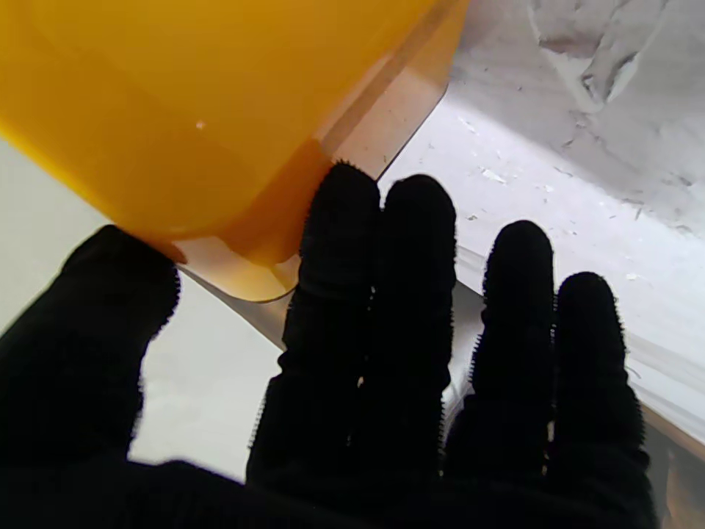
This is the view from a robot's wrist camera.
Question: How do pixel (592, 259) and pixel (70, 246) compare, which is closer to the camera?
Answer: Pixel (592, 259)

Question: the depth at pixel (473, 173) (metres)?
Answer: 0.215 meters

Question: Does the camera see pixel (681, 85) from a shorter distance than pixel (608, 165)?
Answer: Yes

